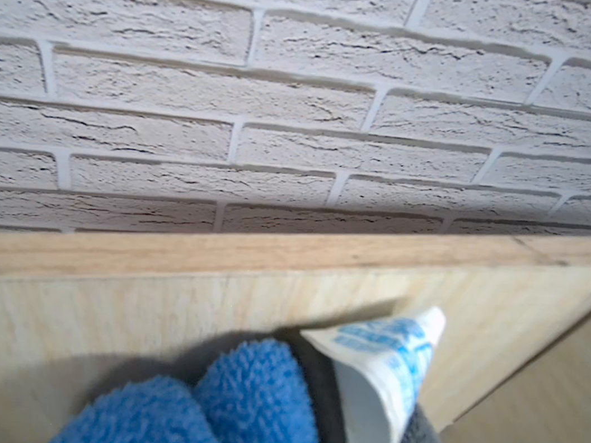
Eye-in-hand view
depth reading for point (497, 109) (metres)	0.448
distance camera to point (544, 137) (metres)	0.492
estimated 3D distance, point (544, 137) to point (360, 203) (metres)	0.205
